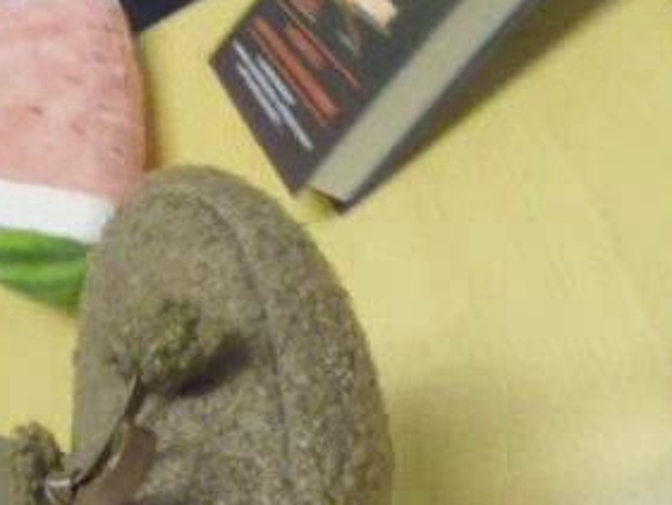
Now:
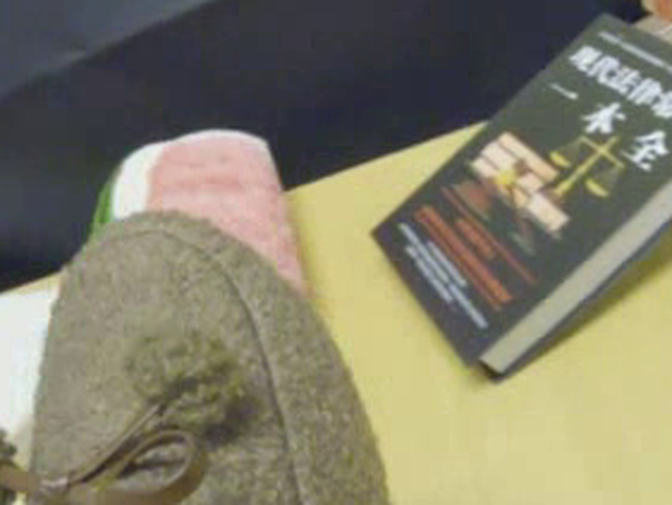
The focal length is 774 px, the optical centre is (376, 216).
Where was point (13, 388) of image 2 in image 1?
out of view
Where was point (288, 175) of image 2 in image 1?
[137, 16]
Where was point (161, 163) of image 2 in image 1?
out of view
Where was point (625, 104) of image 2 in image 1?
out of view
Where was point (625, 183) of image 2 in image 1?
out of view
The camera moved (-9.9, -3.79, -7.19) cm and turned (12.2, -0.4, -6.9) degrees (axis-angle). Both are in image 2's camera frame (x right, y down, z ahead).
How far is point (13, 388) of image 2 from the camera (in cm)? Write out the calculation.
Match in image 1: out of view, so can't triangulate
Depth ≈ 51.0 cm
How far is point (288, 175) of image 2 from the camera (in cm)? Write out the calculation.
Match in image 1: (137, 16)
Lens distortion: too large to triangulate
Depth ≈ 84.3 cm
